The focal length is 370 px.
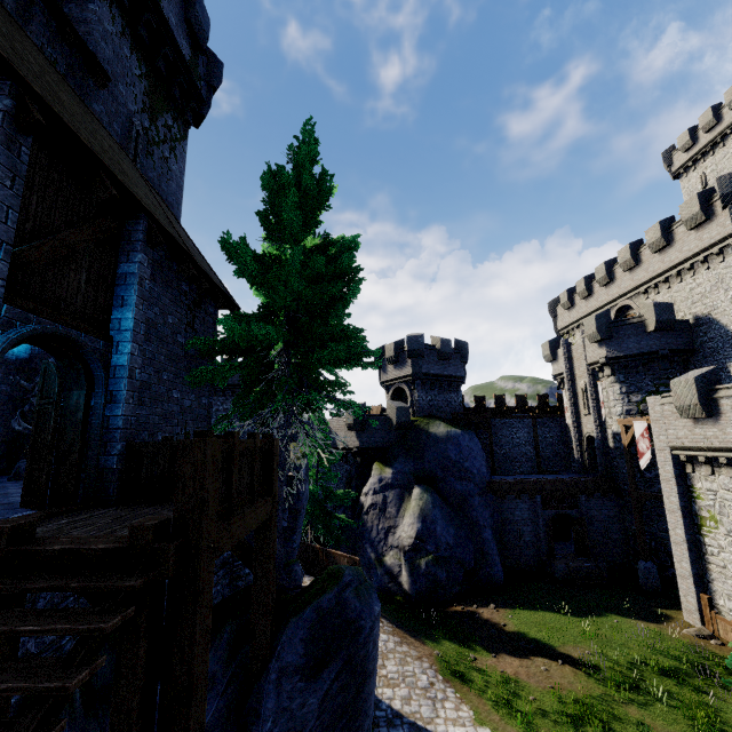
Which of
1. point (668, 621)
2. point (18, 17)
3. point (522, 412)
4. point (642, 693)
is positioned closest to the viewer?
point (18, 17)

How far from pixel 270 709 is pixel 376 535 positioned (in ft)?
61.5

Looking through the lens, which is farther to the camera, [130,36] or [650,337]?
[650,337]

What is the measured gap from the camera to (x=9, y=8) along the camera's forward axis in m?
8.48

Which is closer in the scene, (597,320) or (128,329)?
(128,329)

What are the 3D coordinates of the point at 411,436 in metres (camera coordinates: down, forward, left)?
(5.32, 27.69, -3.42)

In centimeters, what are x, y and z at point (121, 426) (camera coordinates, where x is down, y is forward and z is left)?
(114, 695, 463)

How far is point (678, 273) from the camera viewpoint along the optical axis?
25.0 meters

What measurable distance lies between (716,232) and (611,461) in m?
16.0

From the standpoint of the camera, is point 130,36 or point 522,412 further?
point 522,412

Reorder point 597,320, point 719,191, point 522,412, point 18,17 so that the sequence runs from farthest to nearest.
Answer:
point 522,412, point 597,320, point 719,191, point 18,17

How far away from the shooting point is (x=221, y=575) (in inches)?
407

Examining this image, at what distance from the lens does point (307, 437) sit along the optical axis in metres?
10.2

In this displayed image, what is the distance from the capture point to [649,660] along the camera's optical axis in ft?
48.1

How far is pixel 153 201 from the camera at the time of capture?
9.60 m

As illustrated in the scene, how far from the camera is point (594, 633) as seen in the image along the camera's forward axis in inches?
657

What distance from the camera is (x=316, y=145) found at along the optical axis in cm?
1195

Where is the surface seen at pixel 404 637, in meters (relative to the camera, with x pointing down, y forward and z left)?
(11.93, 16.08, -1.68)

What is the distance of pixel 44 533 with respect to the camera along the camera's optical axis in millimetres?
4547

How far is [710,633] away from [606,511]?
935 centimetres

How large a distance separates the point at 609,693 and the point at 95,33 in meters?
27.7

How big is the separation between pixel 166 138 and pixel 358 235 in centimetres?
1065

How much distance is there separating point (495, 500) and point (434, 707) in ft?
48.4
